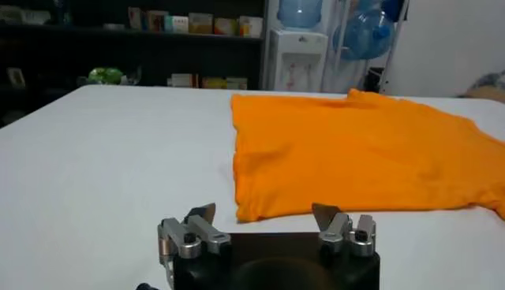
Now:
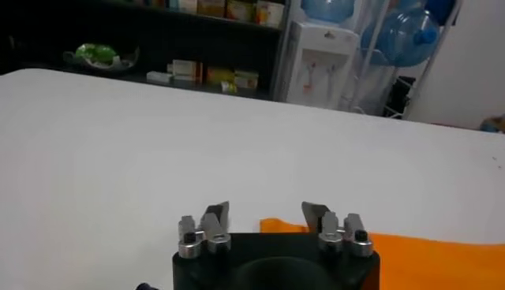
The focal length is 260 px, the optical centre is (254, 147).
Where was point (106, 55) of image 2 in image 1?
[115, 76]
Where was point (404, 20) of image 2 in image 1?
[364, 19]
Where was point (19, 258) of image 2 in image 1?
[142, 159]
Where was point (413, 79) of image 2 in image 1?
[382, 69]
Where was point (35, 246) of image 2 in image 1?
[146, 156]
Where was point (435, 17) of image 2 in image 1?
[389, 15]
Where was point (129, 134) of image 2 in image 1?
[169, 114]
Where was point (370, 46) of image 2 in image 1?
[339, 45]
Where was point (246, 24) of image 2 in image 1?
[232, 37]
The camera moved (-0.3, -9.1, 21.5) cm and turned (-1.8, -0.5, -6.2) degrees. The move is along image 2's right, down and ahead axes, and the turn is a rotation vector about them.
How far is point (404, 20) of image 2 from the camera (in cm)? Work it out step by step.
Same point in image 1: (364, 19)
Lens distortion: small
Corrected for the turn = (364, 19) rotated by (1.8, 0.5, 6.2) degrees = (382, 21)
Parallax in x = 382 - 404 = -22 px
Pixels from centre = 382 - 254 = 128 px
Depth = (focal length × move right - pixels from centre × move ahead) / parallax = (260 × (-0.3) - 128 × 21.5) / (-22) = (-78 - 2752) / (-22) = -2830 / (-22) = 128.6 cm
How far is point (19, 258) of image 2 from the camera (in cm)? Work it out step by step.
Same point in image 1: (142, 159)
Lens distortion: small
Corrected for the turn = (142, 159) rotated by (1.8, 0.5, 6.2) degrees = (145, 139)
Parallax in x = 145 - 19 = 126 px
Pixels from centre = 145 - 254 = -109 px
Depth = (focal length × move right - pixels from centre × move ahead) / parallax = (260 × (-0.3) - (-109) × 21.5) / 126 = (-78 - (-2343.5)) / 126 = 2265.5 / 126 = 18.0 cm
